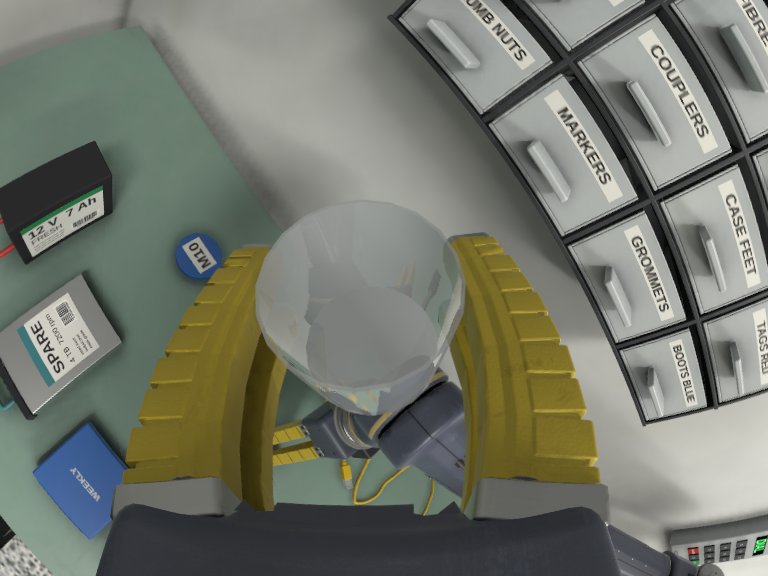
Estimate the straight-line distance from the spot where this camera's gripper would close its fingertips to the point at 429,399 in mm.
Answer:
153

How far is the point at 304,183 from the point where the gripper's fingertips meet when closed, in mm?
429

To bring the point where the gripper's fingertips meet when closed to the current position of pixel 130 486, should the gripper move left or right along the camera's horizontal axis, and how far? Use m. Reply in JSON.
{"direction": "left", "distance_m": 0.042}

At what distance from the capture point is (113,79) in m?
0.43

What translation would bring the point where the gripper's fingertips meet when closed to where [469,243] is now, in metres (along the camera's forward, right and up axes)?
(-0.017, 0.039, 0.018)

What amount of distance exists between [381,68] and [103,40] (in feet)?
1.98

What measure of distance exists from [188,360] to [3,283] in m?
0.47

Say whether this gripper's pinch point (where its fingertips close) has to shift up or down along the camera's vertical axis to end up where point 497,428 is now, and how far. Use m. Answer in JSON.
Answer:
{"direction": "down", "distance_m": 0.027}

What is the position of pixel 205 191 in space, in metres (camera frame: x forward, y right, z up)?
(0.502, -0.281, 0.152)

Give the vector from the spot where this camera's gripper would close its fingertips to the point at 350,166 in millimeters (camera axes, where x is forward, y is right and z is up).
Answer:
(317, -38, 165)

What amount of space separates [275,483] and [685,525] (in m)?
0.80

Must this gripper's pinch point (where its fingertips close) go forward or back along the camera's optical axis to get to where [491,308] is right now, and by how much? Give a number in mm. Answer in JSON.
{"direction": "back", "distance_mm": 49}

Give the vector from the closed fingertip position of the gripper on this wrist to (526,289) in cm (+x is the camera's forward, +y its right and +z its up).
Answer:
(-4.3, 5.1, 0.1)

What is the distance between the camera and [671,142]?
15.1cm

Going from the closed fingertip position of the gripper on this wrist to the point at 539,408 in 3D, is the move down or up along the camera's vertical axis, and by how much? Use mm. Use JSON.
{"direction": "down", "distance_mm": 24}

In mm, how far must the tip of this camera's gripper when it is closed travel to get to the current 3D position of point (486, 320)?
64

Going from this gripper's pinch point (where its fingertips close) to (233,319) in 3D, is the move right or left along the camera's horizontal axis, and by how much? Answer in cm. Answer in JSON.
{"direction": "left", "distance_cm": 3.7}

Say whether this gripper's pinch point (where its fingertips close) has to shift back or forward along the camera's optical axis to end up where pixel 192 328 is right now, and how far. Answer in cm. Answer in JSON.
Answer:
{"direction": "back", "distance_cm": 5.3}

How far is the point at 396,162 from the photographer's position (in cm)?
42.3

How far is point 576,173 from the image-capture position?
0.650ft
